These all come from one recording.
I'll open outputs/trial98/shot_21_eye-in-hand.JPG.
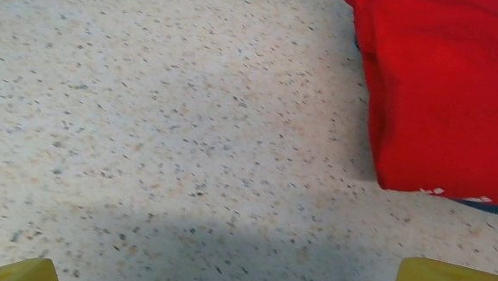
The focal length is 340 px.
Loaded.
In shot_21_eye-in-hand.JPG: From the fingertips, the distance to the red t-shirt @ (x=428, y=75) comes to 13 cm.
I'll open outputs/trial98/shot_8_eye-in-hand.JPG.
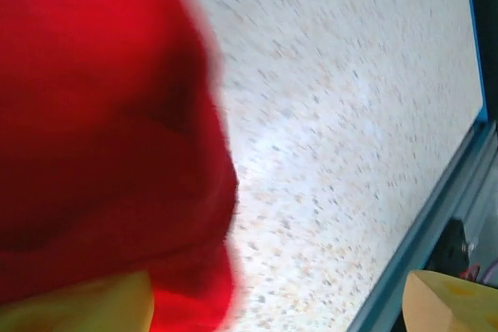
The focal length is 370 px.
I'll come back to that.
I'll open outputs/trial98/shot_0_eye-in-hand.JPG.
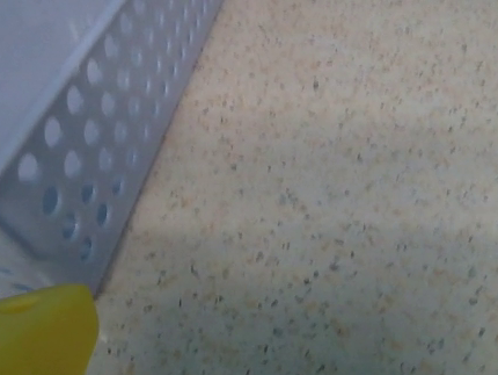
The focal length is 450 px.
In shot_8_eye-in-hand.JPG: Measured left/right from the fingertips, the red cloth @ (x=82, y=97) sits 7 cm left.
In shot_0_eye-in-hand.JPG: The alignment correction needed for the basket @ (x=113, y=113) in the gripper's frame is 8 cm left and 1 cm up.
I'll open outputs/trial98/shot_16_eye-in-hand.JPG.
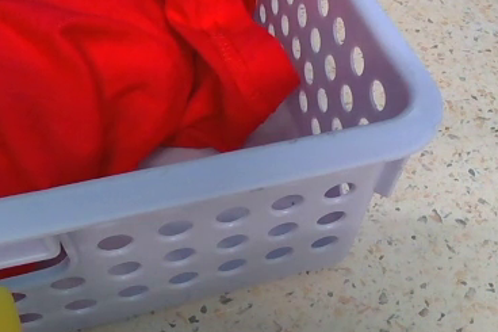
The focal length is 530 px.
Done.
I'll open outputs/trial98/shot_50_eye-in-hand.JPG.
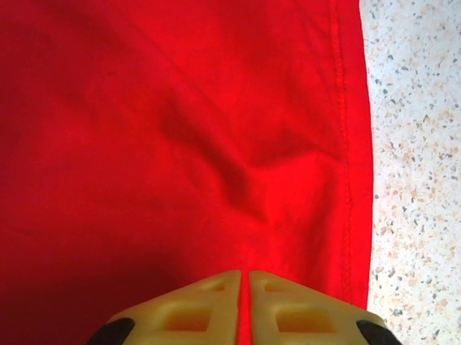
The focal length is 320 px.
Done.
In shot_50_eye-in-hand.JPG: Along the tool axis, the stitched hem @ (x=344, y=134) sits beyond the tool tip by 7 cm.
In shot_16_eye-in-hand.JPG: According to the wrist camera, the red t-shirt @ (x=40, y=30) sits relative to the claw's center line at 2 cm up.
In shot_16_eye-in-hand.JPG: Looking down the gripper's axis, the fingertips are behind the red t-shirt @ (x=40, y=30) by 10 cm.
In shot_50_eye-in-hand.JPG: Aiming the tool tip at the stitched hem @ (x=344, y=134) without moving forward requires 5 cm right and 2 cm up.
